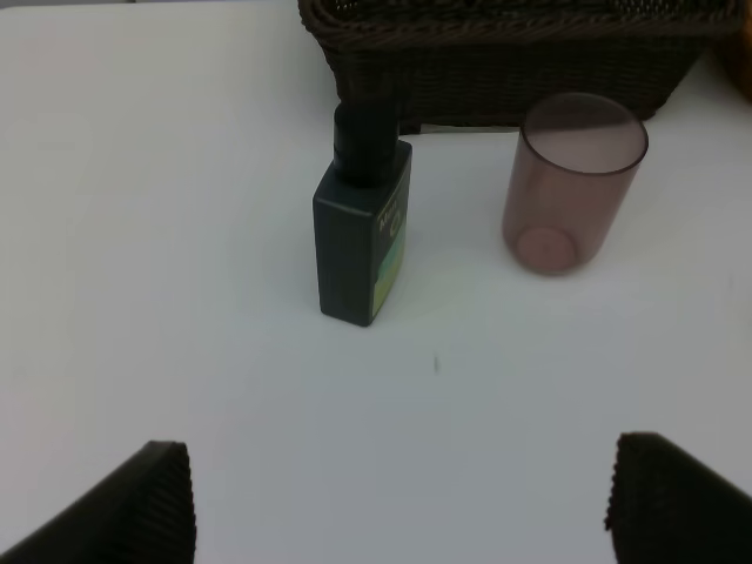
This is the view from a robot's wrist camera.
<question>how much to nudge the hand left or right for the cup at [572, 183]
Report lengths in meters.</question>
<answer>right 0.099 meters</answer>
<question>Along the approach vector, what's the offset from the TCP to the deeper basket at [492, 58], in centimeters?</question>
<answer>roughly 38.5 centimeters</answer>
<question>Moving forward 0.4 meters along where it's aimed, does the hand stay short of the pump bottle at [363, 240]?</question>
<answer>no</answer>
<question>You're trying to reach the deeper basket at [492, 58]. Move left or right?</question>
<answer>right</answer>
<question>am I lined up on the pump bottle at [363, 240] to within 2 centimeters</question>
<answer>no</answer>
